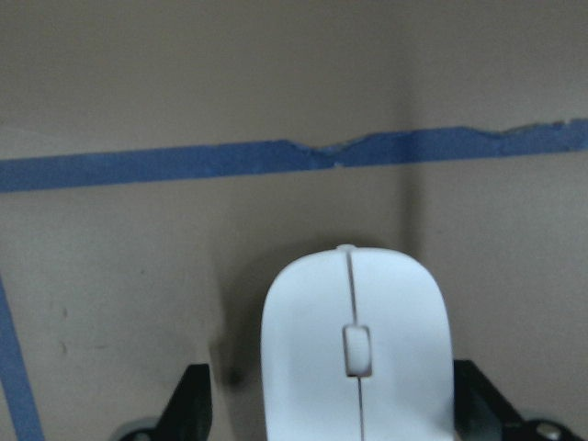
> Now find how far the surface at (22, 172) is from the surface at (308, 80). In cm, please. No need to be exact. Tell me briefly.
The distance from the surface at (308, 80) to the surface at (22, 172) is 9 cm.
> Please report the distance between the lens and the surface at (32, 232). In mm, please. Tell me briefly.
The surface at (32, 232) appears at a camera distance of 137 mm.
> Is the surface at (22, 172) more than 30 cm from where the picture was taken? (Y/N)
N
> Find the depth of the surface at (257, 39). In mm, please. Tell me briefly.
The depth of the surface at (257, 39) is 123 mm.
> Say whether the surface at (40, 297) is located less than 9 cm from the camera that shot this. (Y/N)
N
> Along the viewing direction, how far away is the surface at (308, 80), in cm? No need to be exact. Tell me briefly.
From the viewpoint of this photo, the surface at (308, 80) is 13 cm away.
